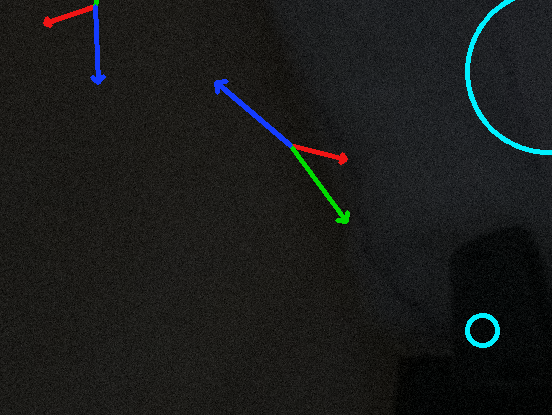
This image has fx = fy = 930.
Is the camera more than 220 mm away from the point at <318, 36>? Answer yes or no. No
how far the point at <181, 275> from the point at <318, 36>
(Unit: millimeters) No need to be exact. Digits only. 37
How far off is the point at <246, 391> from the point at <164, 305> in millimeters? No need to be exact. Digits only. 16
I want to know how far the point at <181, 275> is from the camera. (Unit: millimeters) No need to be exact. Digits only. 130
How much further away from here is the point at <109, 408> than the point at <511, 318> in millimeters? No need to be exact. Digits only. 40
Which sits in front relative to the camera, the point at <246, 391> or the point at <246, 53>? point at <246, 391>
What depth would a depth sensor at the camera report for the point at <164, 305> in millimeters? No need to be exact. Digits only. 128
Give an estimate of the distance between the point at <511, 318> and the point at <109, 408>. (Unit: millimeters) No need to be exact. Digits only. 59
